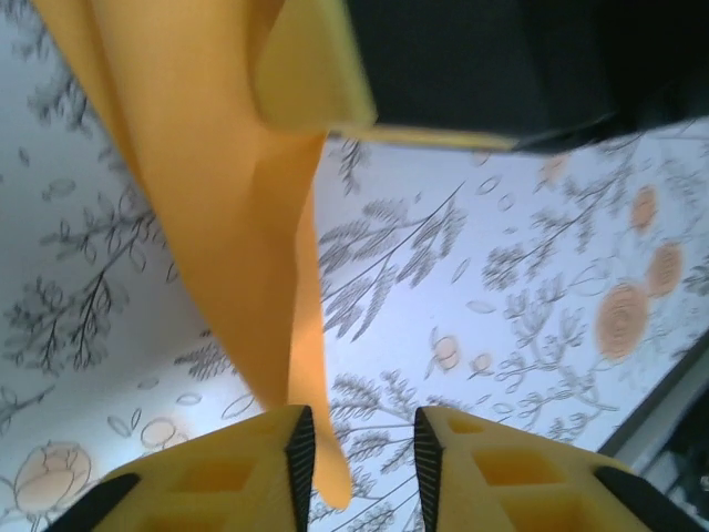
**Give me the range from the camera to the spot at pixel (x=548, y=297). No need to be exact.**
approximately 186 millimetres

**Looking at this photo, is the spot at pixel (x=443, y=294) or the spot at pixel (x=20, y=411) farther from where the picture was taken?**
the spot at pixel (x=443, y=294)

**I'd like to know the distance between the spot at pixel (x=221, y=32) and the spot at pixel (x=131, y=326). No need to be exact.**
approximately 81 millimetres

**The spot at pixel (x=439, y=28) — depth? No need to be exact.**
approximately 79 millimetres

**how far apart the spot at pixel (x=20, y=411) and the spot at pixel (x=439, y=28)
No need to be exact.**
approximately 130 millimetres

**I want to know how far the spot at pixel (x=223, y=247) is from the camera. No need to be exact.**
approximately 120 millimetres

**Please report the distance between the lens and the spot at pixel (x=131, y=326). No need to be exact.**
approximately 115 millimetres

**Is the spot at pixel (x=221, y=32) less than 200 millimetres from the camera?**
yes

